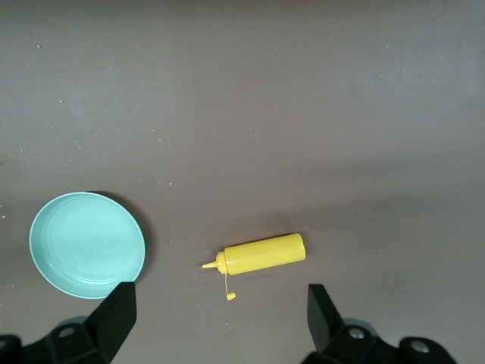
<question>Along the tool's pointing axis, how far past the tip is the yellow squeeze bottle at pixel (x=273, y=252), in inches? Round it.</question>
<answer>13 inches</answer>
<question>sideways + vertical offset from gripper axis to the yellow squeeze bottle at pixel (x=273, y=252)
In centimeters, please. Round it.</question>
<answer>Right by 6 centimeters; down by 10 centimeters</answer>
